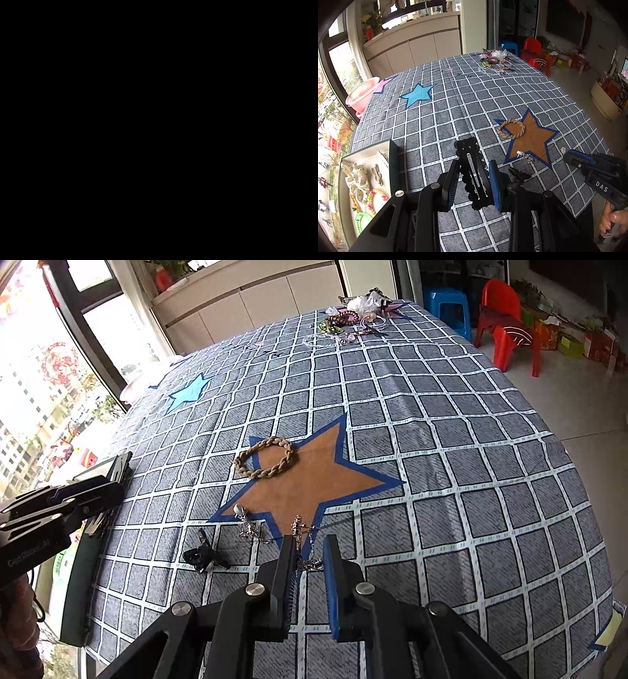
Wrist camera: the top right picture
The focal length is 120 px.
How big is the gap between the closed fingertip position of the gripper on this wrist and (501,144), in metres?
0.110

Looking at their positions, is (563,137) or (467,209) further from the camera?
(563,137)

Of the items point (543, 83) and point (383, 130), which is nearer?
point (383, 130)

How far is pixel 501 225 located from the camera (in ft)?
0.465

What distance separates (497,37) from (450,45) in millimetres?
566

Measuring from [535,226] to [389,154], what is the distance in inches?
11.32

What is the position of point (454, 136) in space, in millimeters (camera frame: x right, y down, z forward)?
(-40, 8, 239)

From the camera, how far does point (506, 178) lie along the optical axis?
0.288ft

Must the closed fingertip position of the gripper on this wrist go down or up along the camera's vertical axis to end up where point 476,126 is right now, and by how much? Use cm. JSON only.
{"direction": "up", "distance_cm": 4.8}

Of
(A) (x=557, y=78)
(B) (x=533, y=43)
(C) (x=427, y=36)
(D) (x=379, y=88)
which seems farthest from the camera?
(A) (x=557, y=78)

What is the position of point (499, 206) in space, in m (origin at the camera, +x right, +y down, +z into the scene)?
(0.016, 0.046, 0.064)

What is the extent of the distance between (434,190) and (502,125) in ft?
0.674

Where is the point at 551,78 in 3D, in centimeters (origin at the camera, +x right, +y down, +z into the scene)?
(121.6, -84.9, 144.4)

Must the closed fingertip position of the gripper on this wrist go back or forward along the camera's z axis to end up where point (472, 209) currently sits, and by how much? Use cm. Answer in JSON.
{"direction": "forward", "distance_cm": 2.9}

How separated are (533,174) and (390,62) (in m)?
1.567

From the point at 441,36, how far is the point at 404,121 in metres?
1.250

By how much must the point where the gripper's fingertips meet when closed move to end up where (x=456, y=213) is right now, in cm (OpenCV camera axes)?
(-2.9, 9.2, 2.6)

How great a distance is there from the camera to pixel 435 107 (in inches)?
11.48

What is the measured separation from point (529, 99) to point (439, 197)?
1.085 feet

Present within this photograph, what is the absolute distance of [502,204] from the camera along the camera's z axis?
2.47 inches

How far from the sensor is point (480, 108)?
0.285 m

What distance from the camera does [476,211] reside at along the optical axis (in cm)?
15.7

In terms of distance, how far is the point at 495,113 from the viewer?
0.899 ft

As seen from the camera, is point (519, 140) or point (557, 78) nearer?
point (519, 140)

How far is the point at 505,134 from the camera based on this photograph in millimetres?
231

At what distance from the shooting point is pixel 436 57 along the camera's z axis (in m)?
1.151

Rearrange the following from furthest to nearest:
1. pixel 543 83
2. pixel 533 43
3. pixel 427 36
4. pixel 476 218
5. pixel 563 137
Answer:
pixel 533 43, pixel 427 36, pixel 543 83, pixel 563 137, pixel 476 218
